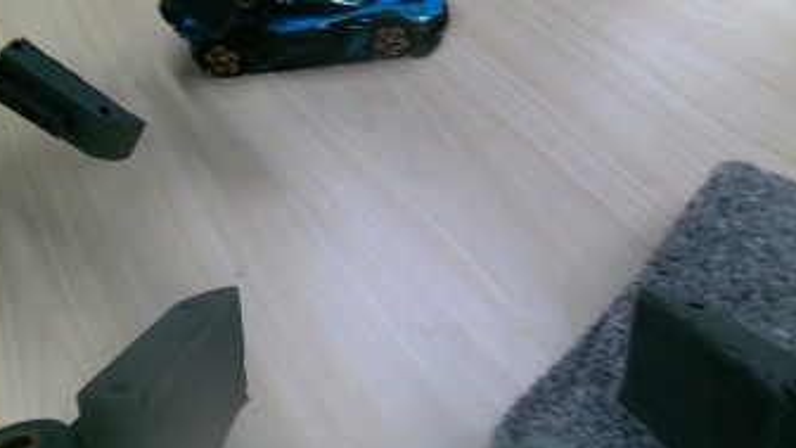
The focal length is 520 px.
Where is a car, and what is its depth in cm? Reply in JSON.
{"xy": [249, 36], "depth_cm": 26.5}
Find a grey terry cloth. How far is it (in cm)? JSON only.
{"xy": [775, 250], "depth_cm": 15.5}
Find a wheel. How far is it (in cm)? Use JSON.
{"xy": [221, 62], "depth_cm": 27.6}
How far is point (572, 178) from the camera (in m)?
0.23
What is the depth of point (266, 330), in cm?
20.0
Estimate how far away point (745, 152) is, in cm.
22.4
